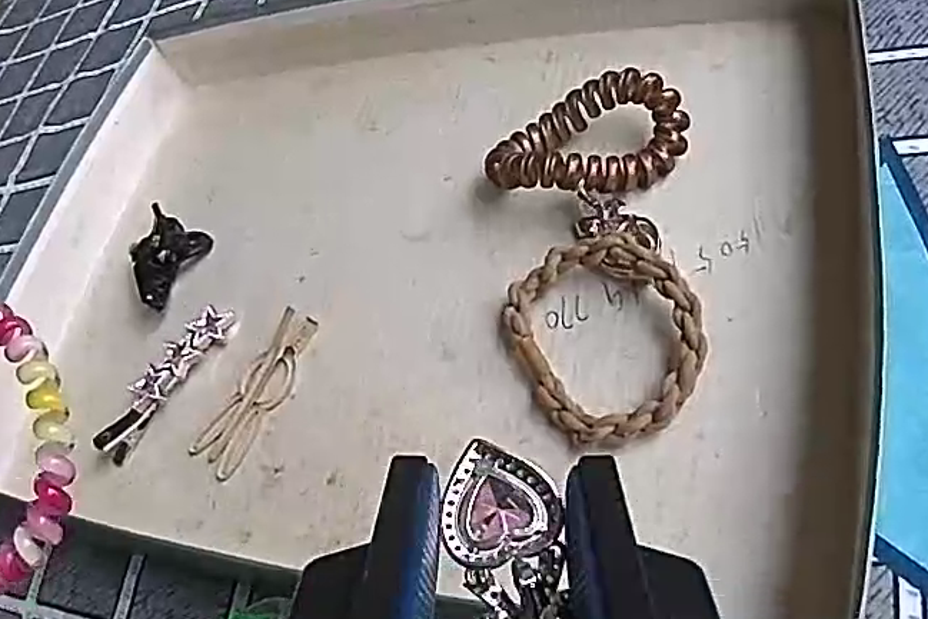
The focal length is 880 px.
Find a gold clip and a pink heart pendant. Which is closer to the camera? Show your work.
Gold clip: pixel (256, 392), depth ≈ 25.7 cm
Pink heart pendant: pixel (506, 521), depth ≈ 11.9 cm
Depths: 11.9 < 25.7
Answer: pink heart pendant
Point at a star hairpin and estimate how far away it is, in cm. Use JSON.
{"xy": [170, 378], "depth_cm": 27.0}
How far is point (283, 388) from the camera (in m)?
0.256
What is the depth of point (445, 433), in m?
0.231
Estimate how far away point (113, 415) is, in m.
0.278
